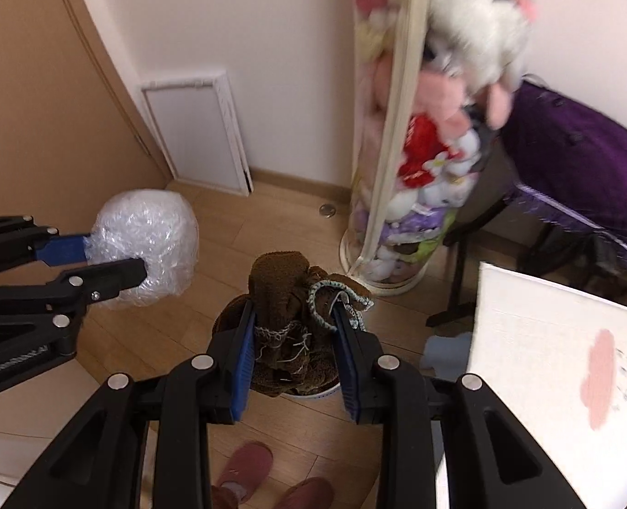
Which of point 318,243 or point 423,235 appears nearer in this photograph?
point 423,235

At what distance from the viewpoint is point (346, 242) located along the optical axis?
87.0 centimetres

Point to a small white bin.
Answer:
(318,395)

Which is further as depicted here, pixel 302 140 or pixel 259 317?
pixel 302 140

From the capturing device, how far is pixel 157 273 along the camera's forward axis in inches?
5.35

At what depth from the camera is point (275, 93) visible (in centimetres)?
68.9

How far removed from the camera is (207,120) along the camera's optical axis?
31.64 inches

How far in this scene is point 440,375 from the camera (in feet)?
1.404

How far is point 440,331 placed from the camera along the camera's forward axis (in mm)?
776

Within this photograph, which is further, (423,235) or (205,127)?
(205,127)

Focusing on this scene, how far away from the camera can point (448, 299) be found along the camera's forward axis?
81.9cm

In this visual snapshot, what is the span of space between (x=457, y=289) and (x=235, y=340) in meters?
0.781

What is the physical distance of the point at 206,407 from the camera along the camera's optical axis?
2.59 inches

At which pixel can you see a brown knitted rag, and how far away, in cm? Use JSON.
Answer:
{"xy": [289, 306], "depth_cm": 11.2}

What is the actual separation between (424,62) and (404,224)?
34.4 centimetres

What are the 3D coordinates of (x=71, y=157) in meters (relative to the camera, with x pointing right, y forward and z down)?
(-0.778, 0.617, -0.304)

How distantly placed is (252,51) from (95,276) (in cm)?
72.0

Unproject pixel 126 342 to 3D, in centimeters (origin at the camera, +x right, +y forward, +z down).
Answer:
(-64.8, 79.6, 32.2)

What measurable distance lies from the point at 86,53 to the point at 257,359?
102.1 centimetres
